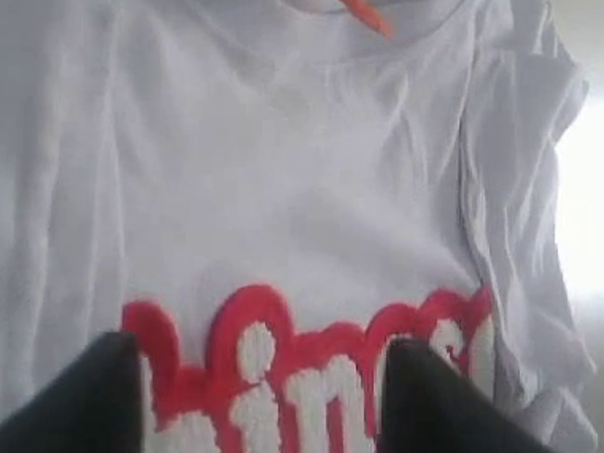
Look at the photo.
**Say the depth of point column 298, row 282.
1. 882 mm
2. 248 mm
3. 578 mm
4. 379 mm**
2.

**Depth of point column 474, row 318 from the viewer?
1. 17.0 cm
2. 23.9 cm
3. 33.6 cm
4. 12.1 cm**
3.

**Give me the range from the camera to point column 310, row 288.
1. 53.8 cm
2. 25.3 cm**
2.

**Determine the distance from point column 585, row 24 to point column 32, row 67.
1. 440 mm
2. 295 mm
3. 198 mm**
1.

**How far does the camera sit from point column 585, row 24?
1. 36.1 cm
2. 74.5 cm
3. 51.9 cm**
3.

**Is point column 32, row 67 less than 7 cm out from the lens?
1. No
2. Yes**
1.

